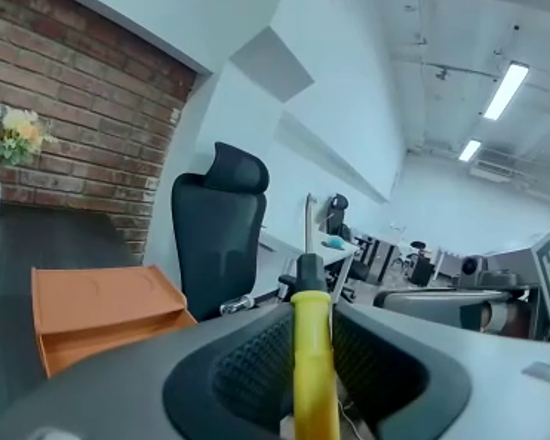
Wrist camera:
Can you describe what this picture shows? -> A gripper holds a yellow-handled tool upright in an office with a brick wall, desks and black chairs.
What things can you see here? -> A yellow-handled tool, a dark gripper, an orange-brown box-like container, black office chairs, desks, flowers, a brick wall and ceiling lights.
Need depth of the yellow handle at (315, 388) from the camera. Measure in inches. Roughly is fine. Return JSON. -> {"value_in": 3}
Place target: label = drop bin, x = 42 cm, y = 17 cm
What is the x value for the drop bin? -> 42 cm
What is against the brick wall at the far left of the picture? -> A bunch of flowers
